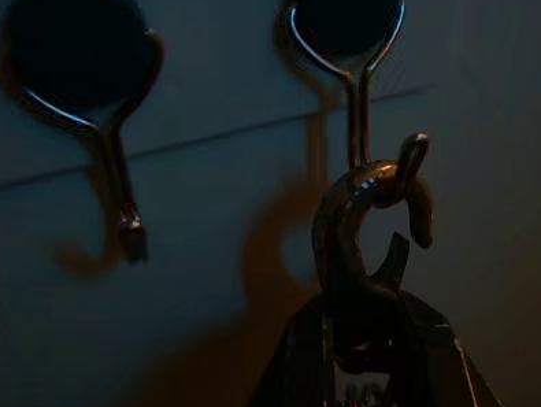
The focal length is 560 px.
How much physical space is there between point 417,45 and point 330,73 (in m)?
0.03

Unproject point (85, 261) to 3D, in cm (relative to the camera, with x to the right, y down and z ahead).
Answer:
(-3.7, 1.2, 11.4)

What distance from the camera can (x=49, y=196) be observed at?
10.7 cm

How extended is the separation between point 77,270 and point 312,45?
64 mm

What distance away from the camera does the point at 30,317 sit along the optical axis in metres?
0.12

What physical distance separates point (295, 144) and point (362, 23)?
0.03 metres

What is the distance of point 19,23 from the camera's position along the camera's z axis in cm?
9.2

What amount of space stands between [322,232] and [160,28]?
0.152 feet

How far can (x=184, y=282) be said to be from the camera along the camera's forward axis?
0.411ft

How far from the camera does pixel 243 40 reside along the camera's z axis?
10.9 centimetres

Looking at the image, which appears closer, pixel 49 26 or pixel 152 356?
pixel 49 26

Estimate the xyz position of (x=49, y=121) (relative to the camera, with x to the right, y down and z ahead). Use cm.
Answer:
(-3.8, -1.4, 10.1)

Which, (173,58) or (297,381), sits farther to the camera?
(173,58)

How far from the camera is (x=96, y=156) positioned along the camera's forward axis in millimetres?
106

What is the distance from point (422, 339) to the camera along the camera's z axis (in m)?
0.09

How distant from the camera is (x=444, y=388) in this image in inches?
3.00

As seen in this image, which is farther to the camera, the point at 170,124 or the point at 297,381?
the point at 170,124
